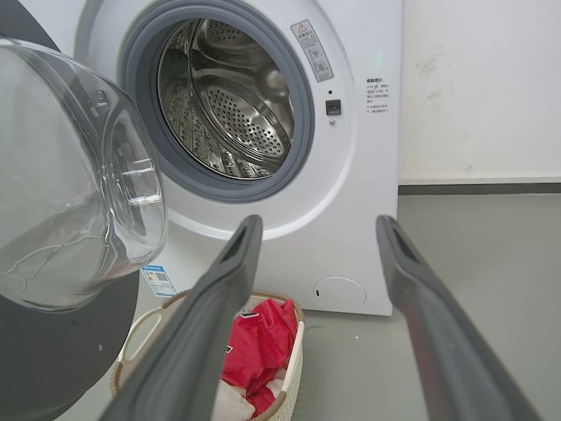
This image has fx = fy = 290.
The picture puts the point at column 277, row 269 at a depth of 62.9 centimeters.
Depth-wise, of the point at column 164, row 27 and the point at column 344, row 374, the nearer is the point at column 164, row 27.
Along the camera's viewing axis, the point at column 146, row 316 is 57.6 centimeters out.
The distance from the camera to the point at column 383, row 206 is 47.3 centimeters.
